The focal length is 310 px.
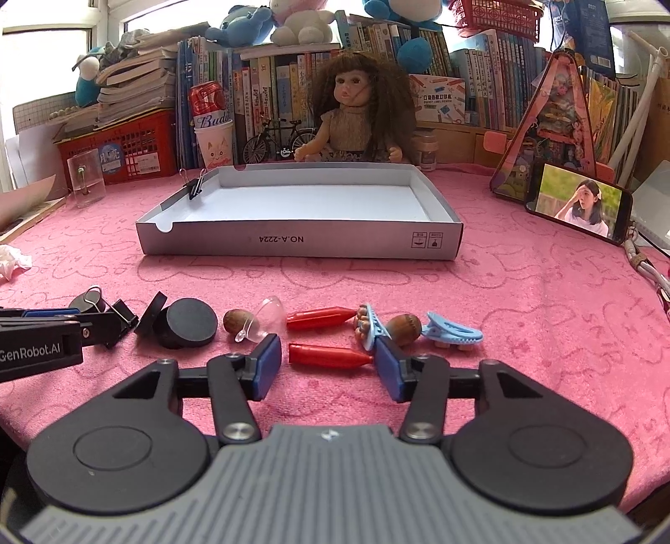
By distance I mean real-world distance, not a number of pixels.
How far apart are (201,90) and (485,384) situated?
60.2 cm

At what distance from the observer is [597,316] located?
0.18m

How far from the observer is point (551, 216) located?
0.35 m

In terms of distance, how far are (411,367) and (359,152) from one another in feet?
1.56

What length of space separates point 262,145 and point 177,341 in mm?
522

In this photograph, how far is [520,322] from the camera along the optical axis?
18.8cm

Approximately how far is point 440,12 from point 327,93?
0.39m

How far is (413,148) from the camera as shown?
49.7 cm

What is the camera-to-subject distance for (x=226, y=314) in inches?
7.18

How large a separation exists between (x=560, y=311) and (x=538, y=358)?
0.218 feet

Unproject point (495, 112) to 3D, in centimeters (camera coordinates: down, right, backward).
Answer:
(-32.2, 34.3, -53.1)

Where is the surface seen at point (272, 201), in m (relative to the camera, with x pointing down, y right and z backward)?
(-0.083, -0.075, -0.390)

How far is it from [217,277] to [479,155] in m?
0.55

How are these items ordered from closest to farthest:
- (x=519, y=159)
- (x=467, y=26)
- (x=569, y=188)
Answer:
(x=569, y=188) → (x=519, y=159) → (x=467, y=26)

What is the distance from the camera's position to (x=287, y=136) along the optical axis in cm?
60.0

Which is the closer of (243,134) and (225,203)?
(225,203)

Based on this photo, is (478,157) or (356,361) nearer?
(356,361)

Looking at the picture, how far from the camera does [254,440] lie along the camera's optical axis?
0.179ft

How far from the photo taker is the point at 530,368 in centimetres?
15.2

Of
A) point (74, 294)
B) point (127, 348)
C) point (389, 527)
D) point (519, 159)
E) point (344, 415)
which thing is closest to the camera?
point (389, 527)

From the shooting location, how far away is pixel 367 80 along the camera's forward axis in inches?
17.43

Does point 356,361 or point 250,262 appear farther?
point 250,262

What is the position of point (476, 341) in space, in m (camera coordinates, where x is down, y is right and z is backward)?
(0.045, 0.087, -0.169)
